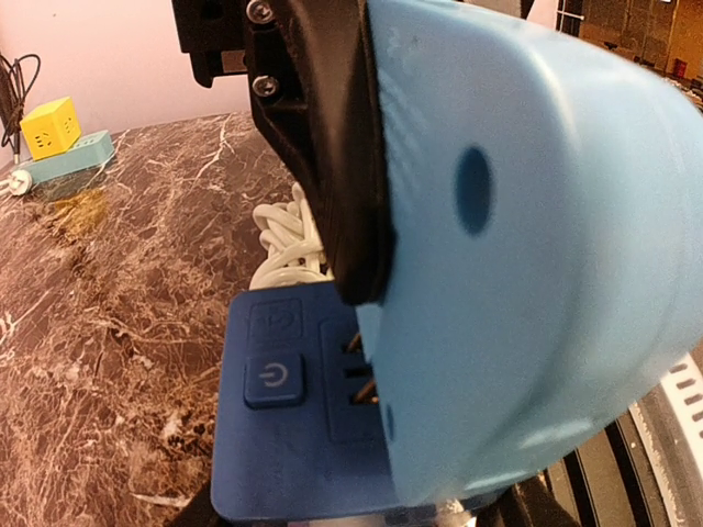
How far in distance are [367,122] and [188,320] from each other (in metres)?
0.196

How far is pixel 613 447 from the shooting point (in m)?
0.133

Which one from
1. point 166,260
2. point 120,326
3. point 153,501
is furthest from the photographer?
point 166,260

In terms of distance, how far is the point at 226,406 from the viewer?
7.0 cm

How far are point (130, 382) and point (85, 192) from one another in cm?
28.3

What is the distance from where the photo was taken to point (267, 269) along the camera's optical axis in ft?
0.591

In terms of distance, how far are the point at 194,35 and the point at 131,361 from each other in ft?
0.564

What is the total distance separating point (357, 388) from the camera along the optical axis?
2.78 inches

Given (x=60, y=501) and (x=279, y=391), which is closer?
(x=279, y=391)

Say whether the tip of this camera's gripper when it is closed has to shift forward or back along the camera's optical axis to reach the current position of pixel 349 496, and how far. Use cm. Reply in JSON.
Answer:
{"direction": "back", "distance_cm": 3.7}

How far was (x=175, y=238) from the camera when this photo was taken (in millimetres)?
269

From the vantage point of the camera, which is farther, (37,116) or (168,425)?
(37,116)

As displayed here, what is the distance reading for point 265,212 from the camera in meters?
0.207

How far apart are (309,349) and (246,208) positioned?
0.237 meters

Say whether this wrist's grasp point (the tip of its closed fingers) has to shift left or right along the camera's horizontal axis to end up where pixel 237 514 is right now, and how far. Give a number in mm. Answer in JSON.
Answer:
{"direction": "left", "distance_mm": 21}

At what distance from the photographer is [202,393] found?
0.171 m

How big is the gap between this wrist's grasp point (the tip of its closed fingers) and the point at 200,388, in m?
0.110

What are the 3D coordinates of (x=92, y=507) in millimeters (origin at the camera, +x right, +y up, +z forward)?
(-114, -111, 121)

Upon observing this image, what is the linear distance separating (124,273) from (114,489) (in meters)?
0.156

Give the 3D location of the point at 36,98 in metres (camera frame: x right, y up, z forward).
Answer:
(-0.594, 0.324, 0.513)

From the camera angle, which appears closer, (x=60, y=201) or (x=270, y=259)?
(x=270, y=259)

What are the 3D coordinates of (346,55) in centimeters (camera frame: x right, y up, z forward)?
(0.1, 2.6, 4.2)

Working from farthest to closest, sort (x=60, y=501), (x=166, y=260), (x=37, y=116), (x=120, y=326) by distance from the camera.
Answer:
(x=37, y=116) → (x=166, y=260) → (x=120, y=326) → (x=60, y=501)

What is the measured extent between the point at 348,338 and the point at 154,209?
0.290m

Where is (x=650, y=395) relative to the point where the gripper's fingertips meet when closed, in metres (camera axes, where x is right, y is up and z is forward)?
(0.163, -0.016, 0.054)

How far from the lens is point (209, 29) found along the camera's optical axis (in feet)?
0.278

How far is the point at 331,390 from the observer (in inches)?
2.78
